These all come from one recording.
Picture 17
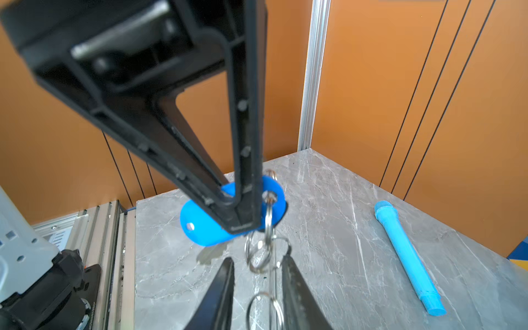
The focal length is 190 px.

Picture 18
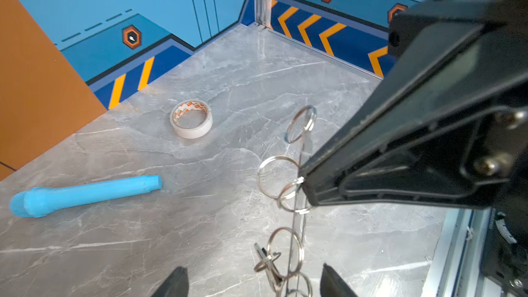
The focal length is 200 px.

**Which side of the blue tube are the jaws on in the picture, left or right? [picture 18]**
Right

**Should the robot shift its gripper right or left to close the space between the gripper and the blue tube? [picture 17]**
Right

